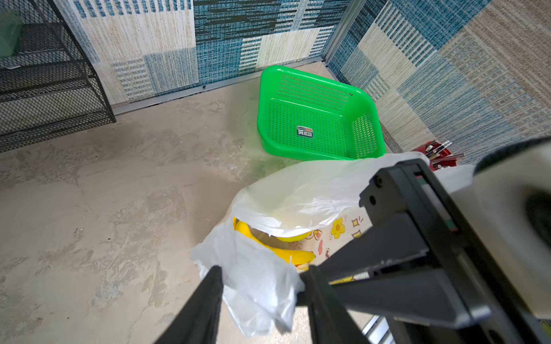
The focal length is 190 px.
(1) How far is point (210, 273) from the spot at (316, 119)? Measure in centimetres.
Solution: 63.1
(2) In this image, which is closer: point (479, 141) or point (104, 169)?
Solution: point (104, 169)
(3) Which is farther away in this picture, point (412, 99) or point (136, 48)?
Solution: point (412, 99)
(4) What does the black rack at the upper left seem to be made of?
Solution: It seems to be made of black metal mesh.
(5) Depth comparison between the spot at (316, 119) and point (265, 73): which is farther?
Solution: spot at (316, 119)
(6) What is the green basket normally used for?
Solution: Holding or carrying items
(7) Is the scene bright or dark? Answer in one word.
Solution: Bright
